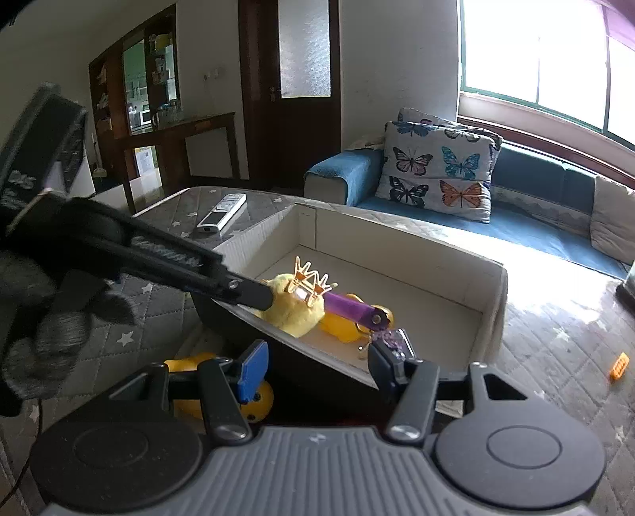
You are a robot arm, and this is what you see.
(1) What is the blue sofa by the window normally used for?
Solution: It is used for sitting or lounging on.
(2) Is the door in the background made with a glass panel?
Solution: Yes, the dark door has a textured glass panel.
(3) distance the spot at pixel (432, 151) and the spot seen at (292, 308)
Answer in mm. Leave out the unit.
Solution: 1450
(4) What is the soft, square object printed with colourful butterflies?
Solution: It is a cushion.
